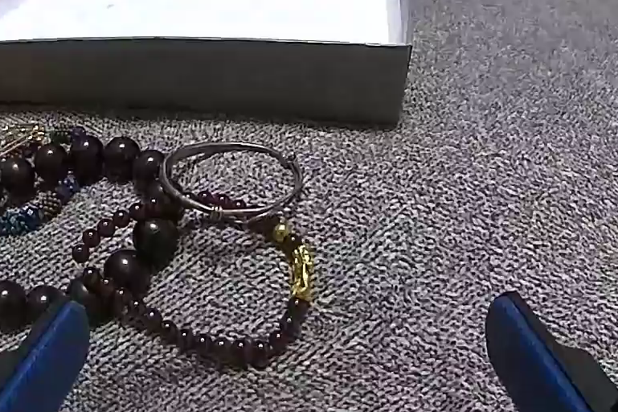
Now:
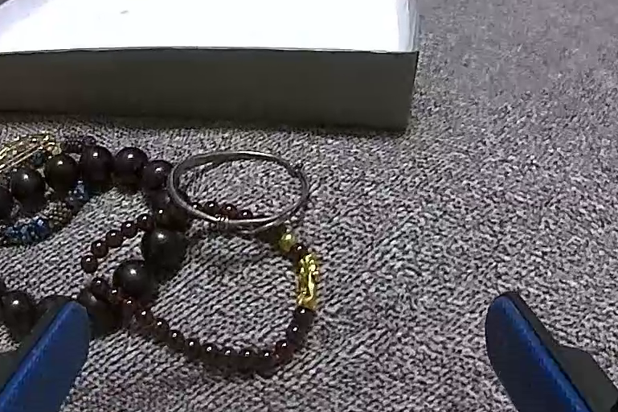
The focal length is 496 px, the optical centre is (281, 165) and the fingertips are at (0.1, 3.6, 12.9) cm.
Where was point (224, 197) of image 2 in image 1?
[217, 187]
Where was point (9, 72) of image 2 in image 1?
out of view
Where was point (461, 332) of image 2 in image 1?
[455, 324]
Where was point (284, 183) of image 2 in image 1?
[276, 174]
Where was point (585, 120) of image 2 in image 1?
[575, 117]
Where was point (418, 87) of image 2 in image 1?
[409, 82]
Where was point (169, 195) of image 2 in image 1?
[162, 184]
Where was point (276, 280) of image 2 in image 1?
[270, 271]
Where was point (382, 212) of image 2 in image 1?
[375, 204]
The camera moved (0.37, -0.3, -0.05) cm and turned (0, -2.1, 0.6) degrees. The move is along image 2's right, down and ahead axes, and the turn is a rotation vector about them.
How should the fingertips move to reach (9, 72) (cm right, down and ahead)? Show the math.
Same point in image 1: out of view, so can't triangulate
Estimated depth ≈ 21.2 cm
Right of the camera ≈ -13.3 cm
Down from the camera ≈ -4.5 cm
Offset = (right, down, depth) − fingertips = (-13.3, -4.5, 21.2) − (0.1, 3.6, 12.9) = (-13.4, -8.1, 8.3) cm
Would closing now pinch that exact spot? no
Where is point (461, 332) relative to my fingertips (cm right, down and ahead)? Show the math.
Same point in image 1: (455, 324)
Lens distortion: too large to triangulate
Estimated depth ≈ 13.9 cm
Right of the camera ≈ 5.5 cm
Down from the camera ≈ 5.1 cm
Offset = (right, down, depth) − fingertips = (5.5, 5.1, 13.9) − (0.1, 3.6, 12.9) = (5.4, 1.5, 1.0) cm
Would closing now pinch that exact spot? no
